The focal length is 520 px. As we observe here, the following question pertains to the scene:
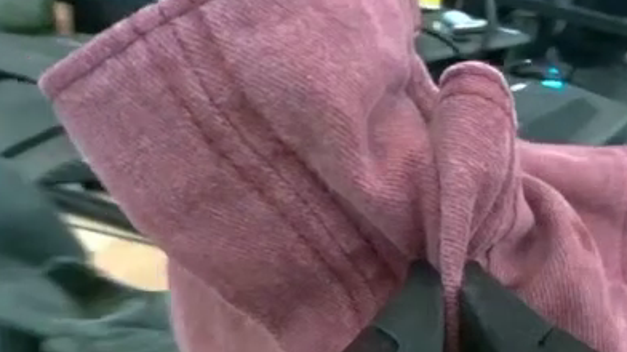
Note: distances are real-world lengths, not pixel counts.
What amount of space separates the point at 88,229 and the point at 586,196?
1.880 feet

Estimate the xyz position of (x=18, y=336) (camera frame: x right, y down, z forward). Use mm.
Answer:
(-158, 88, 302)

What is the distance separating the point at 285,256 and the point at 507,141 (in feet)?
0.179

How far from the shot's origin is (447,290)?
89 mm

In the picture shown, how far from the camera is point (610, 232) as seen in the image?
12.9 centimetres

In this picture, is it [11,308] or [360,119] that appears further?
[11,308]

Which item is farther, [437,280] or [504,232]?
[504,232]

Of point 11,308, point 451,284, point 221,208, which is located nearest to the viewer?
point 451,284

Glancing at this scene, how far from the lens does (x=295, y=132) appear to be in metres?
0.107

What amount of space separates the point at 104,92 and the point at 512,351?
93 millimetres

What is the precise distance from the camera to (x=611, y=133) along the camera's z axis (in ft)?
3.300

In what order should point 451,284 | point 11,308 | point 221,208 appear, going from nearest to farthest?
1. point 451,284
2. point 221,208
3. point 11,308

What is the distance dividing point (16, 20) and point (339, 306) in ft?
13.587

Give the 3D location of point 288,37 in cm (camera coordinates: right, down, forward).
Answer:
(-0.4, -2.8, 10.7)

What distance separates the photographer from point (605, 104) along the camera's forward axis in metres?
1.188

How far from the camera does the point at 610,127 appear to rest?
1047mm

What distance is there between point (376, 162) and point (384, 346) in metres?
0.048

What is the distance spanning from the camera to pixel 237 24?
0.108 meters

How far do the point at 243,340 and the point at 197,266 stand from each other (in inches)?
0.84

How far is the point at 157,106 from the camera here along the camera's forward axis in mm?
111

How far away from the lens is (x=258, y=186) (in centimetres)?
11.0

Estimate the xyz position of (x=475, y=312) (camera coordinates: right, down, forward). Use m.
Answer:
(0.025, 0.021, 0.078)
